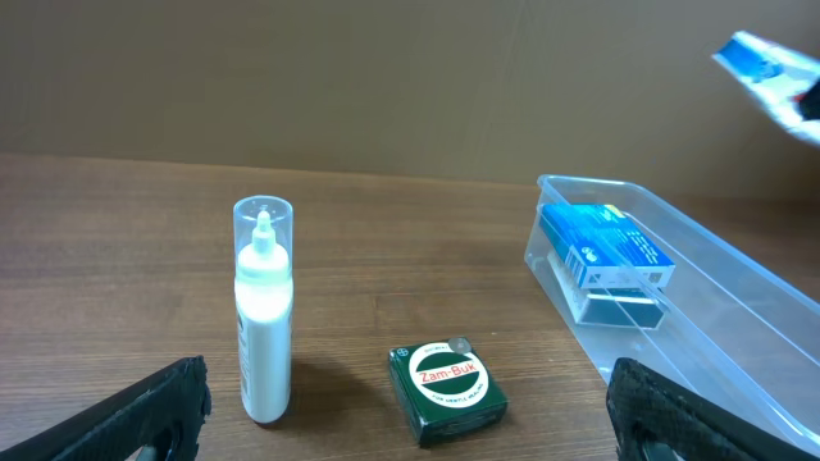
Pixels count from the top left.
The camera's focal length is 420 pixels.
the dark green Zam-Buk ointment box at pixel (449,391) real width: 2.5 inches
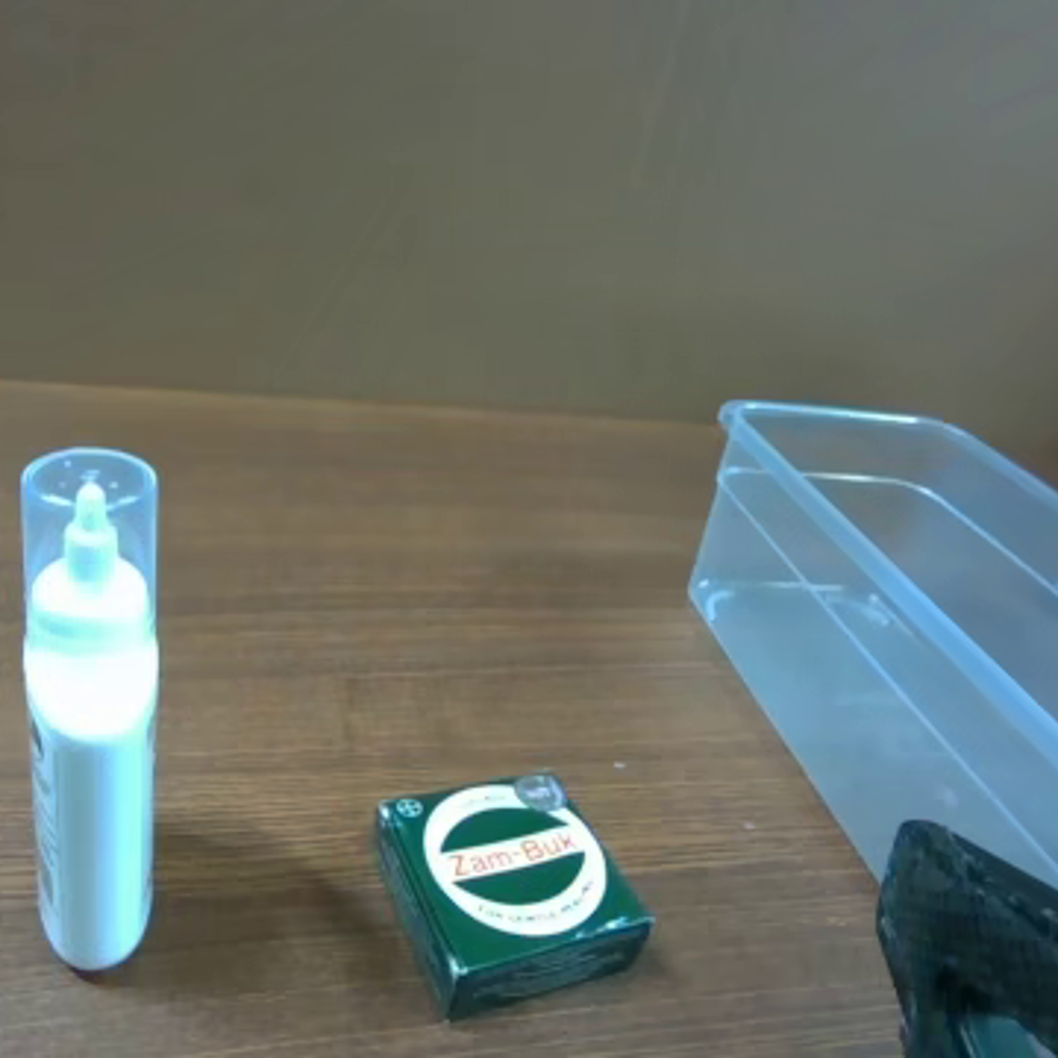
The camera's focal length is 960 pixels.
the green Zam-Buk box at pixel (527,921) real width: 2.6 inches
